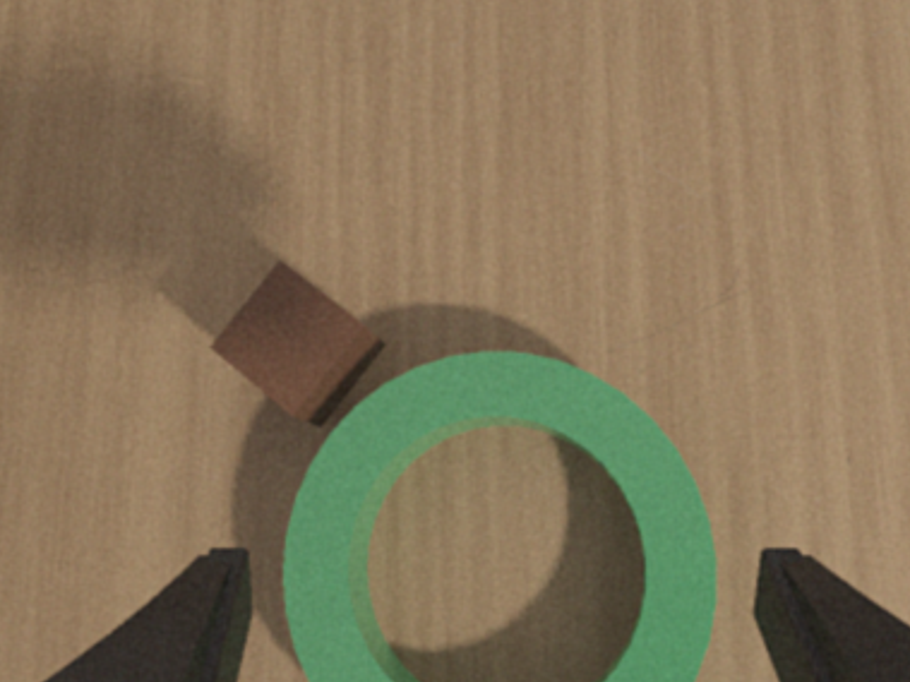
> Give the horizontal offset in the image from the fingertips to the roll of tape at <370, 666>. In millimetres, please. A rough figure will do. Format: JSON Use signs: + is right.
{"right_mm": -27}
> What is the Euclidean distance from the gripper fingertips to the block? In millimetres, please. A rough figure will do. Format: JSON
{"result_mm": 141}
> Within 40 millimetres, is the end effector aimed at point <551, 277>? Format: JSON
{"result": true}
